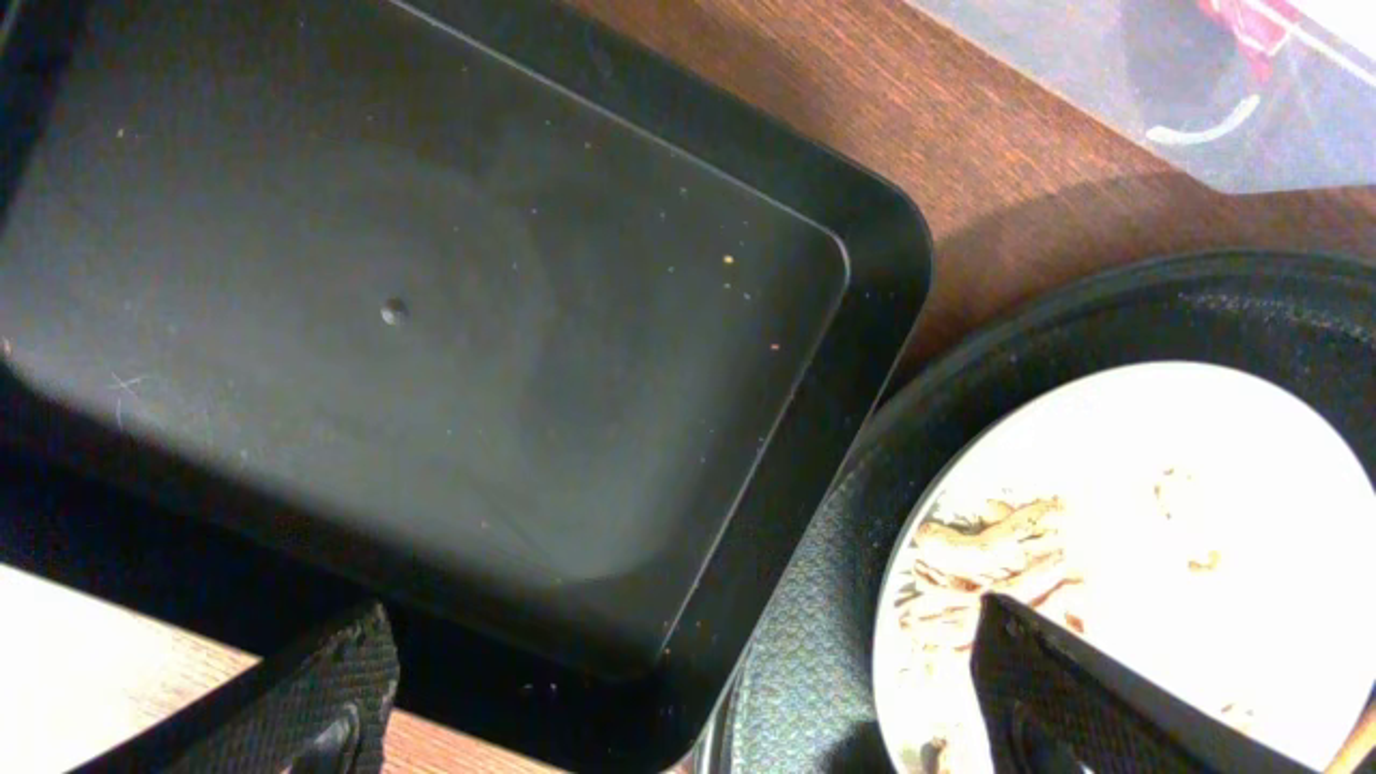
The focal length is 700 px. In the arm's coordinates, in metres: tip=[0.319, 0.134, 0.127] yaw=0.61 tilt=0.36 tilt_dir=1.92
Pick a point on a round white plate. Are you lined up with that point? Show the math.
Round white plate: pixel (1187, 482)
Going straight down, the gripper lands at: (645, 447)
Error right in the image ~ 0.191 m
Error up in the image ~ -0.014 m
Image right, in the arm's axes = (cos(yaw), sin(yaw)) = (cos(0.61), sin(0.61)) = (0.820, 0.573)
Image up, in the arm's axes = (-sin(yaw), cos(yaw)) = (-0.573, 0.820)
Move = error right * image right + error up * image up = 0.191 * (0.820, 0.573) + (-0.014) * (-0.573, 0.820) = (0.165, 0.098) m
New position = tip + move = (0.319, 0.134) + (0.165, 0.098) = (0.484, 0.232) m
Distance to move = sqrt(0.165**2 + 0.098**2) = 0.192 m
Lined up (within 0.02 m)? 0.192 >= 0.02, so no
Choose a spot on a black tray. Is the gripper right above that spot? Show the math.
Black tray: pixel (456, 319)
Going straight down, the gripper lands at: (645, 447)
Error right in the image ~ -0.060 m
Error up in the image ~ 0.040 m
Image right, in the arm's axes = (cos(yaw), sin(yaw)) = (cos(0.61), sin(0.61)) = (0.820, 0.573)
Image up, in the arm's axes = (-sin(yaw), cos(yaw)) = (-0.573, 0.820)
Move = error right * image right + error up * image up = -0.060 * (0.820, 0.573) + 0.040 * (-0.573, 0.820) = (-0.072, -0.002) m
New position = tip + move = (0.319, 0.134) + (-0.072, -0.002) = (0.247, 0.132) m
Distance to move = sqrt((-0.072)**2 + (-0.002)**2) = 0.072 m
Lined up (within 0.02 m)? 0.072 >= 0.02, so no
